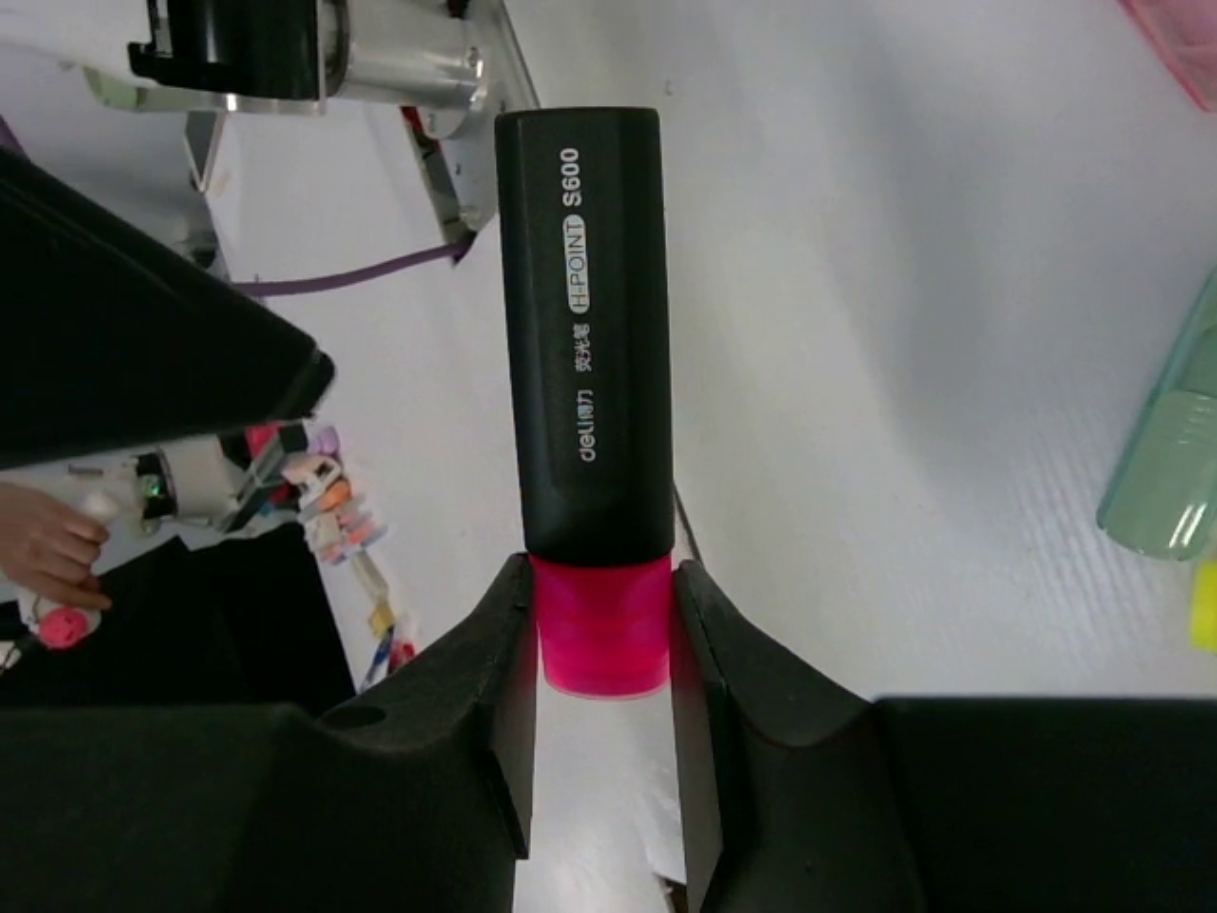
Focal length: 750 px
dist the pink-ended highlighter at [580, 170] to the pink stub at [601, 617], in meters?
0.074 m

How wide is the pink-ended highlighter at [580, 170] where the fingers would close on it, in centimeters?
2.6 cm

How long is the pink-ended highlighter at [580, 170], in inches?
3.9 in

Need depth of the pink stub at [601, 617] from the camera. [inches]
5.2 in

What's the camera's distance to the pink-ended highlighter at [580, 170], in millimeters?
105 mm

